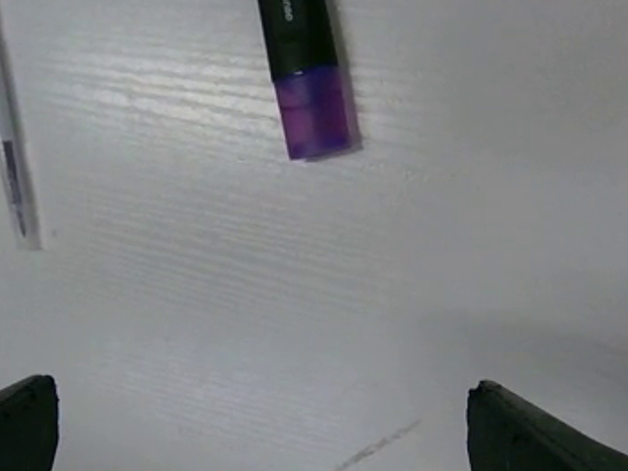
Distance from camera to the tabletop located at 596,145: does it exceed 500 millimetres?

no

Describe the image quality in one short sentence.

The image is somewhat soft and grainy, with a glare on the surface near the upper left.

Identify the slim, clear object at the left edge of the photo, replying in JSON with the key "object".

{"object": "pen"}

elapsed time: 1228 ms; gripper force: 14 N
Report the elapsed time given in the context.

1228 ms

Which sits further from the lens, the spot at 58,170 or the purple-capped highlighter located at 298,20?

the spot at 58,170

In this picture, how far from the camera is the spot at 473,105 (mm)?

~280 millimetres

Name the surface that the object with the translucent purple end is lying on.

a white tabletop

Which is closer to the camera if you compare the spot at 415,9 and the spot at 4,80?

the spot at 415,9

